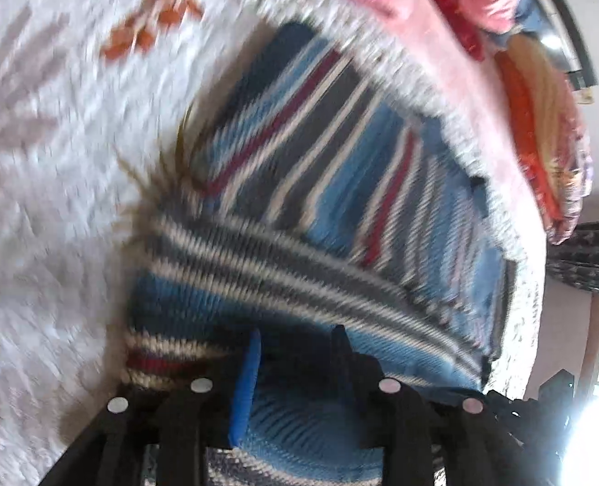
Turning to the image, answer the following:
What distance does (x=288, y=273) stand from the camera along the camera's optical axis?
0.18 metres

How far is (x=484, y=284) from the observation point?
0.31 meters

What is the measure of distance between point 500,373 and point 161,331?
0.63 m

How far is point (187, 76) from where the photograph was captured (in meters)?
0.15

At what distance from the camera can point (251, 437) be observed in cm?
13.9

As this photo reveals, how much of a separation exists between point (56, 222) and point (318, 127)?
0.583 ft

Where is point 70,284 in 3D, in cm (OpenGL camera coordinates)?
(-12.3, -1.9, -11.2)

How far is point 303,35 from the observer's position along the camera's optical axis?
7.20 inches

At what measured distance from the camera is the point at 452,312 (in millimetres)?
260

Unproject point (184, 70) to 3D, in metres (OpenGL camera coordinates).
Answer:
(-0.075, 0.118, -0.151)

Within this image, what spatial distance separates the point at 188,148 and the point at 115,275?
8.5 centimetres

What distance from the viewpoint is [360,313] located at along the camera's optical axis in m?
0.21

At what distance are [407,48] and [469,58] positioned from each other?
1.295 feet

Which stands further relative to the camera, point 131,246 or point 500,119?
point 500,119

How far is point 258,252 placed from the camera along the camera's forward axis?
0.17 meters

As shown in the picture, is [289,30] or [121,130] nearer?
[121,130]

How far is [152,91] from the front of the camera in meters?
0.14

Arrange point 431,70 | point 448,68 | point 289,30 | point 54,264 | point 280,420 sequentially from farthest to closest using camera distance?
point 448,68 > point 431,70 > point 289,30 > point 280,420 > point 54,264

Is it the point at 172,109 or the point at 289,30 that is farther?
the point at 289,30

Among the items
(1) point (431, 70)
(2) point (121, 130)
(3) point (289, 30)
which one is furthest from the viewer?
(1) point (431, 70)

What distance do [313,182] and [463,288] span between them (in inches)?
8.44

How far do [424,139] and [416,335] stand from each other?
8.02 inches

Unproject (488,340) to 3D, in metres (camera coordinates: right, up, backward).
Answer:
(0.287, -0.140, -0.335)
